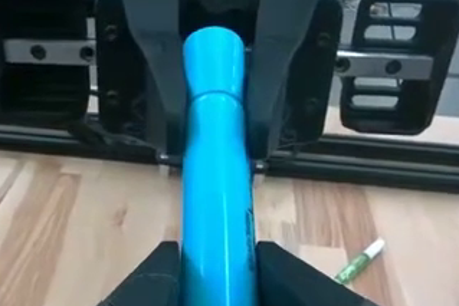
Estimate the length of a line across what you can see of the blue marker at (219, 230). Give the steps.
Real size ~ 1.5 cm
Edges: (183, 232), (252, 229)
Size in pixels = sqrt((252 - 183)**2 + (232 - 229)**2) = 69 px
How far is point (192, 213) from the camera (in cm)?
10.5
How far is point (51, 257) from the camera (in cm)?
43.0
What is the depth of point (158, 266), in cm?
9.1
